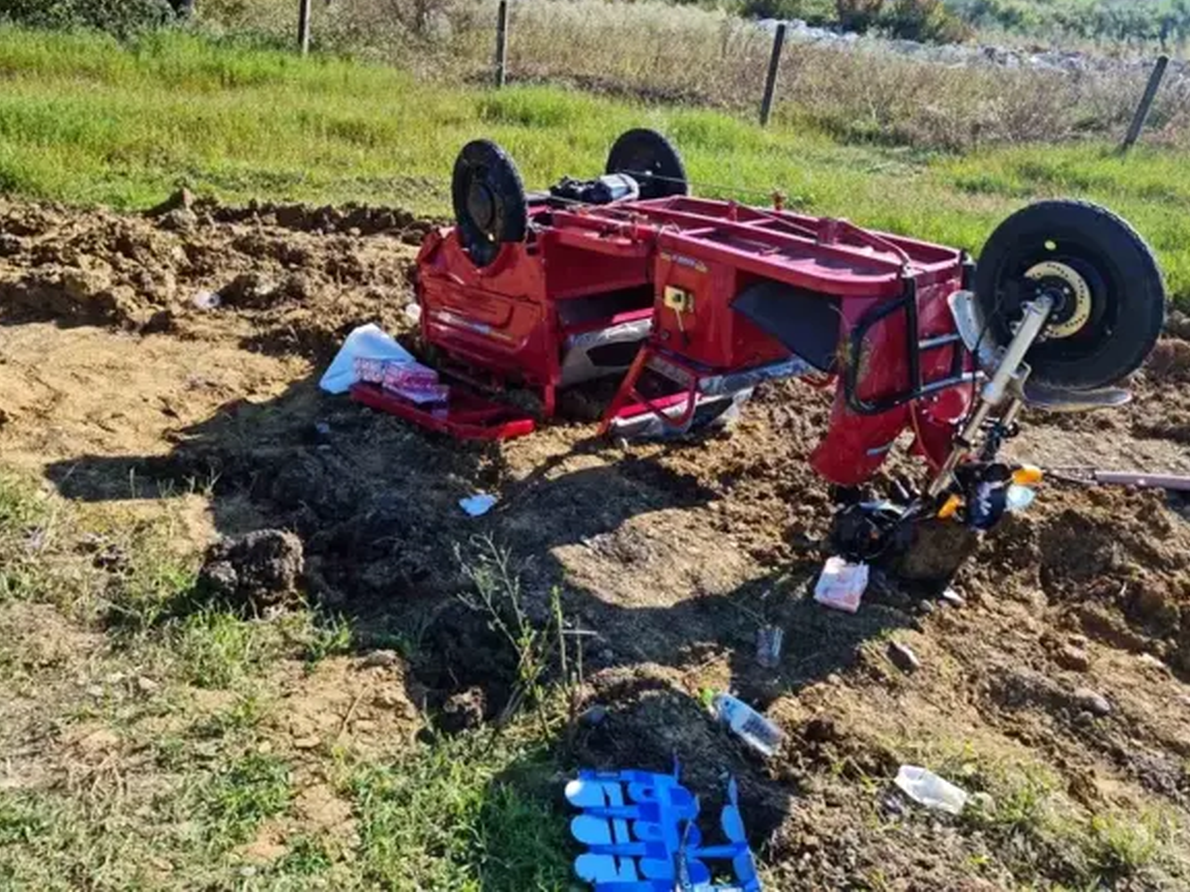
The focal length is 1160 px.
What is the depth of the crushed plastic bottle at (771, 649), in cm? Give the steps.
Endpoints: (771, 625), (767, 669)
True span ≈ 16.4 cm
Span in the image = √((771 - 767)² + (669 - 625)²) = 44 px
Depth = focal length × true span / span in the image = 1160 × 16.4 / 44 = 432.4 cm
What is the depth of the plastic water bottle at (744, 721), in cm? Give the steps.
Endpoints: (713, 700), (781, 747)
True span ≈ 26.8 cm
Span in the image = √((781 - 713)² + (747 - 700)²) = 83 px
Depth = focal length × true span / span in the image = 1160 × 26.8 / 83 = 374.6 cm
